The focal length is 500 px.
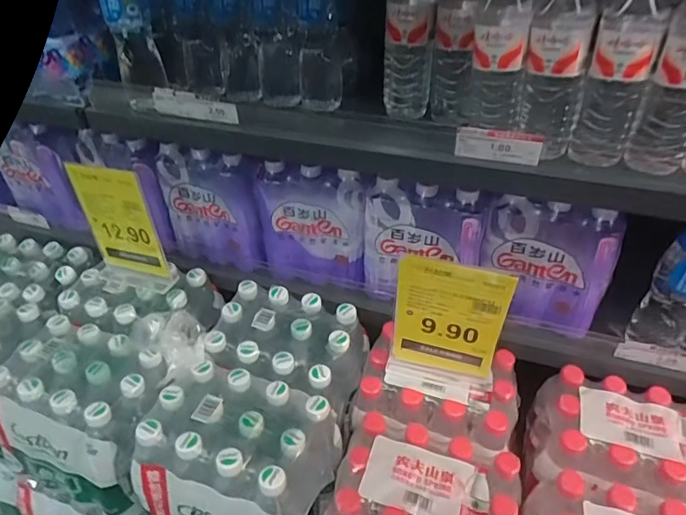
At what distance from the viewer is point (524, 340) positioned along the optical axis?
2.551 ft

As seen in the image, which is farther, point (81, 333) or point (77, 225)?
point (77, 225)

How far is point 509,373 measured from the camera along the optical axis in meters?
0.772

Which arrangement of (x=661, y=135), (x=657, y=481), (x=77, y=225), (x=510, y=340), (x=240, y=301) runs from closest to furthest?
(x=661, y=135) < (x=657, y=481) < (x=510, y=340) < (x=240, y=301) < (x=77, y=225)

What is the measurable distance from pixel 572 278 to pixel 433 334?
0.704 feet

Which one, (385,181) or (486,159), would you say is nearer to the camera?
(486,159)

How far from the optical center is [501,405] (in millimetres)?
722

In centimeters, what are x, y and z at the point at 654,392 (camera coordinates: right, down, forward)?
(45.6, 19.8, 73.3)

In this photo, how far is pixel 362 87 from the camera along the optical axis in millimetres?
775

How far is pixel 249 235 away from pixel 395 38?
39.5cm

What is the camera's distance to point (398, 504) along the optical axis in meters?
0.616

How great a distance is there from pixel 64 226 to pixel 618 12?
0.989 metres

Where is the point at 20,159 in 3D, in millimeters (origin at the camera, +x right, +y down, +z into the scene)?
(-595, -180, 925)

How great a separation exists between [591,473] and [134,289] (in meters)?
0.755

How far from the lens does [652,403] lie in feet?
2.351

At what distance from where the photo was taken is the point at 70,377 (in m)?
0.738

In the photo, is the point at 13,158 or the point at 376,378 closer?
the point at 376,378

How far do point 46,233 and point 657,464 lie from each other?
1.125 meters

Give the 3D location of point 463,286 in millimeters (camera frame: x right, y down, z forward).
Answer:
(153, 37, 637)

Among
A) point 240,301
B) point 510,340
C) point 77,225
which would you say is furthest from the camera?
point 77,225

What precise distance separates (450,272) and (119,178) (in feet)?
1.652

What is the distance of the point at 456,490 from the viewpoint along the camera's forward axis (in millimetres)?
624

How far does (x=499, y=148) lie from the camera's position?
60.0 centimetres
